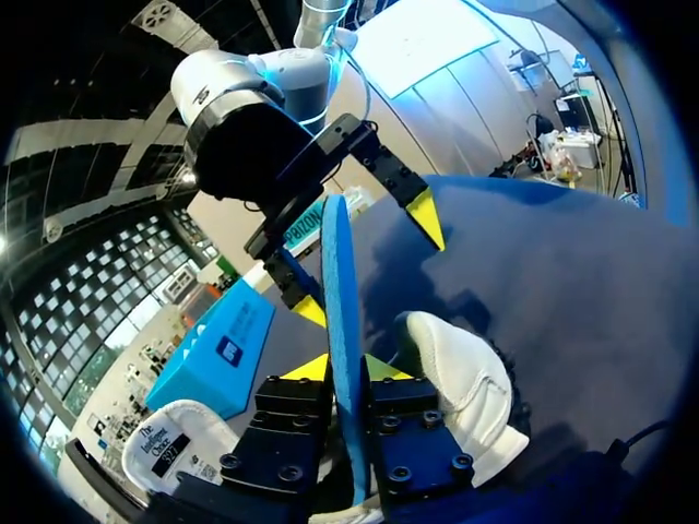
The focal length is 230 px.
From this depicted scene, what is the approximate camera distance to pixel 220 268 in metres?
5.68

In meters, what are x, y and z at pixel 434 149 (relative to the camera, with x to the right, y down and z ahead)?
(0.779, -1.063, 1.779)

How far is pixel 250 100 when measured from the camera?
92mm

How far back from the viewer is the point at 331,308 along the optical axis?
84 millimetres

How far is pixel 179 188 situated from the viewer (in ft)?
22.34

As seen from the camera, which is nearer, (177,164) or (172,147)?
(172,147)

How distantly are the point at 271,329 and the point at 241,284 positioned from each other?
0.15 m

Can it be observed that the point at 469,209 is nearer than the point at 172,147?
Yes

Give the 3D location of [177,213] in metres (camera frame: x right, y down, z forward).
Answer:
(-6.573, -2.079, 6.991)

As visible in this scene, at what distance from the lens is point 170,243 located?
6.91 metres

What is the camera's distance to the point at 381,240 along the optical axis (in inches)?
21.06

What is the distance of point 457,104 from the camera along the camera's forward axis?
156.7cm

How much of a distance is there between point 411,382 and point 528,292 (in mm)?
179

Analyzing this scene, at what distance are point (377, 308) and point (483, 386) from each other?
0.26 metres

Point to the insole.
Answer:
[341, 274]

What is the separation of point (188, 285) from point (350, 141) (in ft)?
12.18

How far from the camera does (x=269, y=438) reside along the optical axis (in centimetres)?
5.7

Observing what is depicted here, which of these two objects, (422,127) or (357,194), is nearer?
(357,194)
